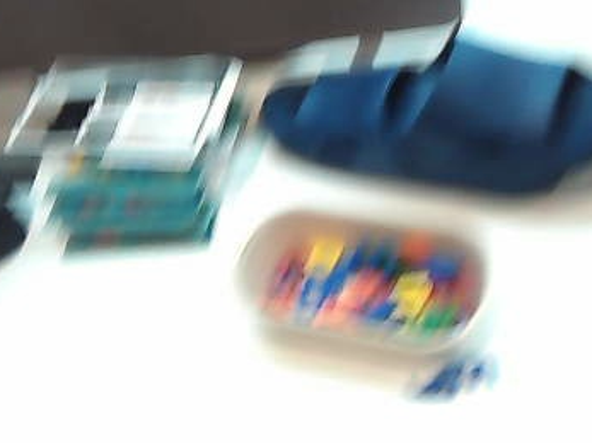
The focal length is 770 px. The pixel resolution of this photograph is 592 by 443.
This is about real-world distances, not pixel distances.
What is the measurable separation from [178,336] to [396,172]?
219 mm

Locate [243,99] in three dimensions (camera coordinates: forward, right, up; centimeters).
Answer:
(76.7, -5.0, 11.7)

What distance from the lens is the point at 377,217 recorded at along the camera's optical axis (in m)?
0.586

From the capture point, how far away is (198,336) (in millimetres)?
593

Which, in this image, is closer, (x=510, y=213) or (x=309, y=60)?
(x=510, y=213)

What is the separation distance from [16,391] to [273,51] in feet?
1.298

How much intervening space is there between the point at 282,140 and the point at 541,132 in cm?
23.5

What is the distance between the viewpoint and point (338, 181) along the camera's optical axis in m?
0.679

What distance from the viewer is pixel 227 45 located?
77.9 centimetres

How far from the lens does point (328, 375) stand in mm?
546

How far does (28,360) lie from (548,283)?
0.400m

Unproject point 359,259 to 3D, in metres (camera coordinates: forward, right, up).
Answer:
(0.595, 0.048, -0.029)

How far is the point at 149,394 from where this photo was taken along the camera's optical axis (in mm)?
567

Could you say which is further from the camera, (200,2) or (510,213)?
(200,2)

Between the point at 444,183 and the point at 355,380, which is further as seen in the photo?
the point at 444,183

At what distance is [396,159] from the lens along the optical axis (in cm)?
63.1

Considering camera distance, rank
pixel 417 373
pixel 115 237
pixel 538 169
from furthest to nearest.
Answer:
pixel 115 237, pixel 538 169, pixel 417 373

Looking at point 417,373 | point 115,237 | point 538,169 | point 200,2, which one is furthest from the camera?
point 200,2

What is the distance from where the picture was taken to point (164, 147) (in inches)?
25.32

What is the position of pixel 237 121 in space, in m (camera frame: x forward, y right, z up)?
(0.746, -0.054, 0.093)

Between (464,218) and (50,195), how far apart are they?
1.142 feet

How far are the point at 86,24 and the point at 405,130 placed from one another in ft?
1.098

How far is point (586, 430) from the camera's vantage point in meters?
0.478
